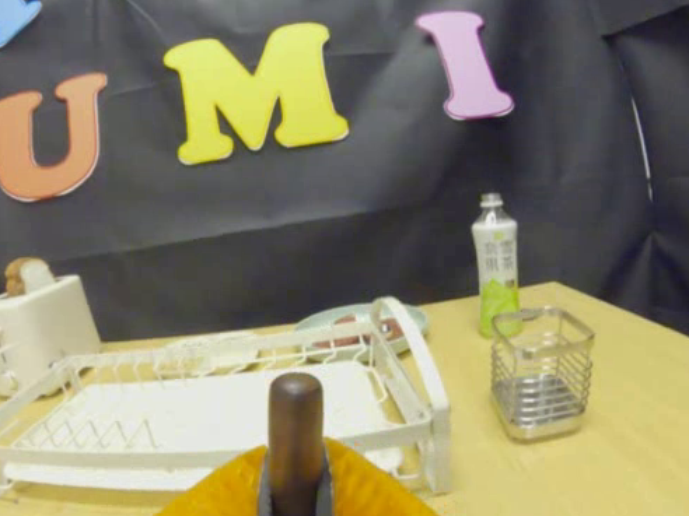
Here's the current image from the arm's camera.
From where the picture was taken, the upright bottle @ [495, 264] is about 57.1 cm away.
Looking through the camera, the white toaster @ [32, 332] is about 48.6 cm away.
The camera's distance to pixel [453, 283] comes out to 90.3 cm.
Between the white toaster @ [32, 332] and the upright bottle @ [495, 264], the distance is 62.2 cm.
